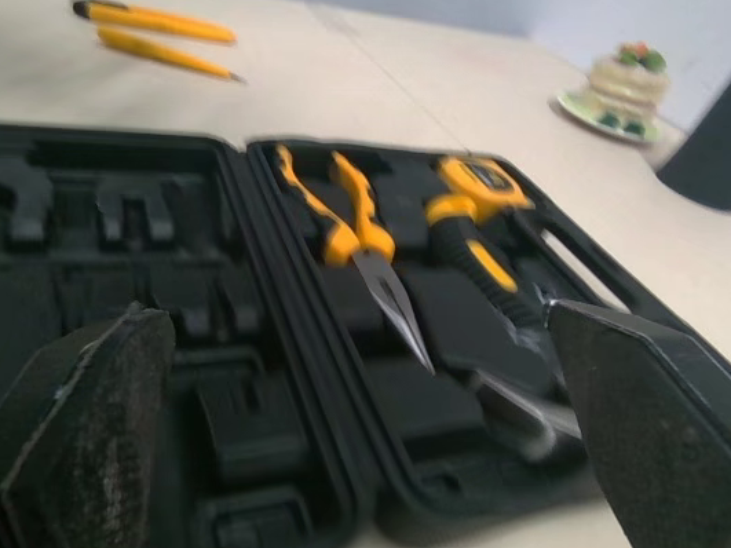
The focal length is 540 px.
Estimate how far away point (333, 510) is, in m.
0.148
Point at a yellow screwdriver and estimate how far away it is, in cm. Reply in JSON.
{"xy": [168, 55], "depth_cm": 43.7}
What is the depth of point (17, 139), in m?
0.258
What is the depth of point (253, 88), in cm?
44.0
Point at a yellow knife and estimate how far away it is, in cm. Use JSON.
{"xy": [154, 19], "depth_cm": 49.0}
